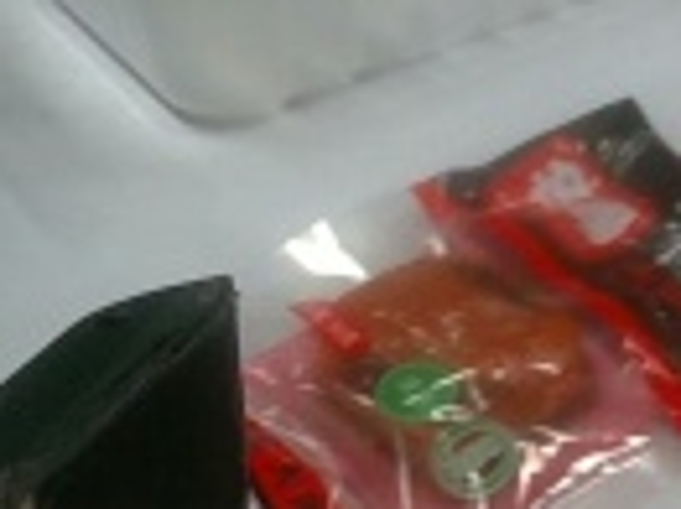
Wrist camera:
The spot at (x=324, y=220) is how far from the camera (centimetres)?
33 cm

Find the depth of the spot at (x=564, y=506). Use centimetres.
24 cm

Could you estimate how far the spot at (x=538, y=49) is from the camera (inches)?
15 in

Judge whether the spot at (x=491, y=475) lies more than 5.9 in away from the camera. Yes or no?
yes

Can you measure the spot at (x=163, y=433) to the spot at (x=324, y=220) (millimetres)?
253 mm

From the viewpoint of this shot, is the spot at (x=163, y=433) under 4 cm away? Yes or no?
no

